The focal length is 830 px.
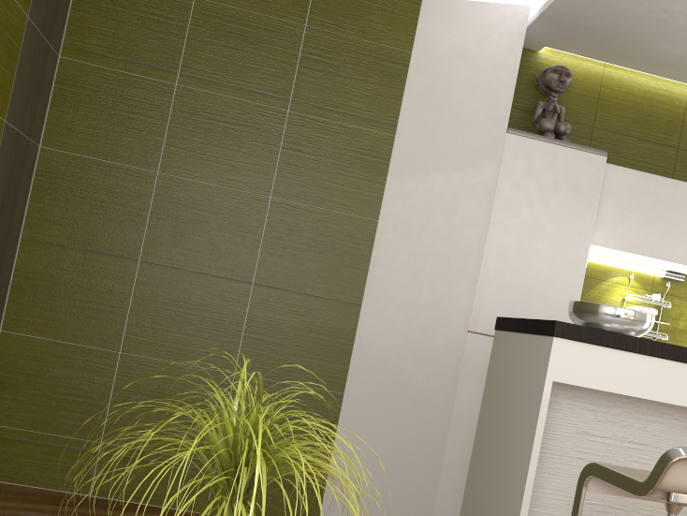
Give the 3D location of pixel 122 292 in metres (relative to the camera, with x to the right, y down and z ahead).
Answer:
(-1.00, 0.16, 3.82)

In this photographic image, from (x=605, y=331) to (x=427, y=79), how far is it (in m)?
1.82

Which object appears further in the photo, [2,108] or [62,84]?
[62,84]

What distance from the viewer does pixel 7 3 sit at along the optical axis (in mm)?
3078

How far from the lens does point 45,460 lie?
3748 millimetres

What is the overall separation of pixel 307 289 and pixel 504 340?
3.65 ft

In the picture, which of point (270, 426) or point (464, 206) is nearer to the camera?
point (270, 426)

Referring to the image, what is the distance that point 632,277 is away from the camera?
4.55 meters

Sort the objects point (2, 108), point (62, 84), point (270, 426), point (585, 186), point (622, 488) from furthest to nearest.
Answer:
1. point (585, 186)
2. point (62, 84)
3. point (2, 108)
4. point (622, 488)
5. point (270, 426)

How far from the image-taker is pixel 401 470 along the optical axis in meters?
3.93

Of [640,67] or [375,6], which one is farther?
[640,67]

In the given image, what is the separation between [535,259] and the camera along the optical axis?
405cm

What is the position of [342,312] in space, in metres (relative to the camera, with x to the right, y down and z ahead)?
(-0.01, 0.26, 3.93)

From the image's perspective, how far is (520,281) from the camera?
13.3 ft

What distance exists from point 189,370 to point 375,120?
57.6 inches

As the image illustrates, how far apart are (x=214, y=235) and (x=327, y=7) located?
1.21 m

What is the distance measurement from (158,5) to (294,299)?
1.48 m

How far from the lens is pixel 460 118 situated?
4.05 m

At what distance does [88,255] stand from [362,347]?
1.32m

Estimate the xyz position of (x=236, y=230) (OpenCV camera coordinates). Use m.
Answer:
(-0.50, -0.12, 3.90)

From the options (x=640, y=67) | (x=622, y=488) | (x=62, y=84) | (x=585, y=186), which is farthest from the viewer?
(x=640, y=67)

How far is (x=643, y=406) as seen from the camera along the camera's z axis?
2.89 meters

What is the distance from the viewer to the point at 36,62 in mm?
3543
